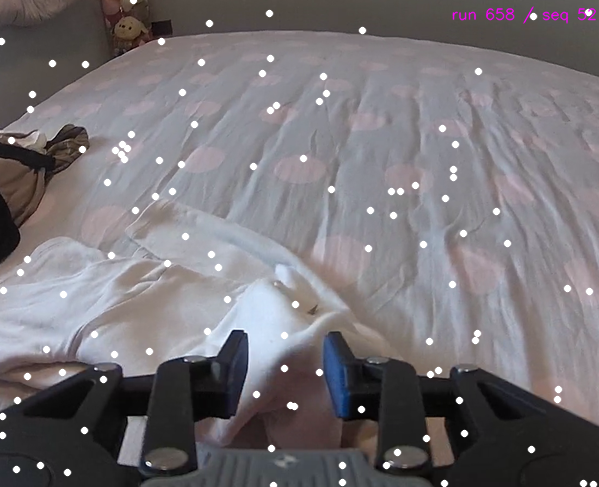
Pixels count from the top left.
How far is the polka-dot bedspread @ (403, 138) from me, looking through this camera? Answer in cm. 62.0 cm
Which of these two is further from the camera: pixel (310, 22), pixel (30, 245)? pixel (310, 22)
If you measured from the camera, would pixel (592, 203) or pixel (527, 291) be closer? pixel (527, 291)
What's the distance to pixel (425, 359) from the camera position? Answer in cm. 33.0 cm
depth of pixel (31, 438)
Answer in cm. 5.2 cm
